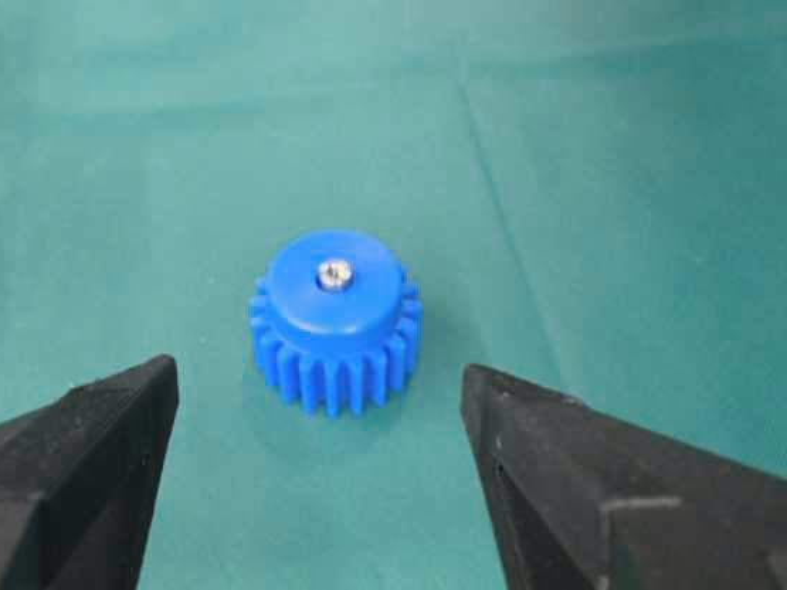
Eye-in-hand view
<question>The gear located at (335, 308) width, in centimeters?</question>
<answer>Close to 6.1 cm.</answer>
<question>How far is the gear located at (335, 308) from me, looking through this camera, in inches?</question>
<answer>Looks like 12.7 in.</answer>
